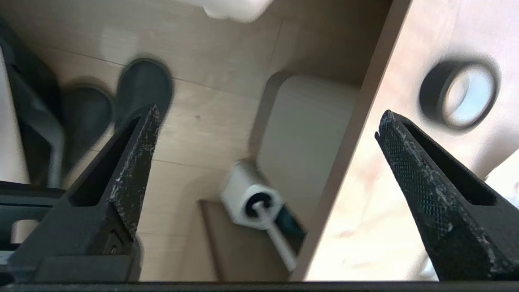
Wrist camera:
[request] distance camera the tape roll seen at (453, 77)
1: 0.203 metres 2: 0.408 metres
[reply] 1
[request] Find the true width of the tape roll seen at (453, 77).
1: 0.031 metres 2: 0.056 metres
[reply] 2
